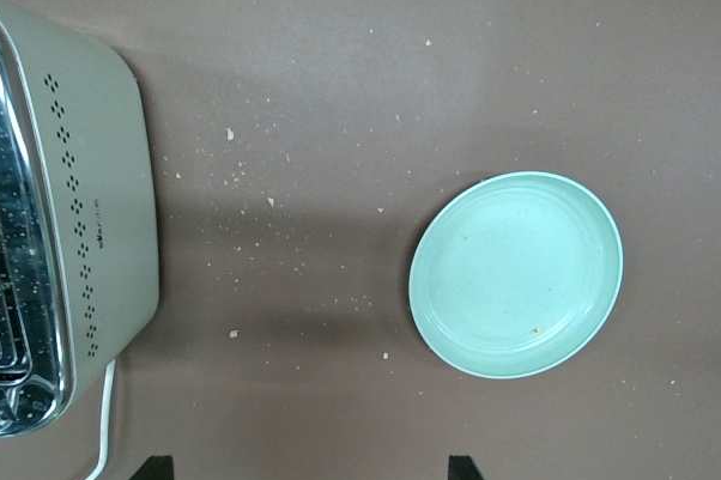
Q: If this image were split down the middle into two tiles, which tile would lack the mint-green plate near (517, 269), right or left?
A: Left
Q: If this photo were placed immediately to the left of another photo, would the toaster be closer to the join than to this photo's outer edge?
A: No
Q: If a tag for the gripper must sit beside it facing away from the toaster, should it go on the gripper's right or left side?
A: Right
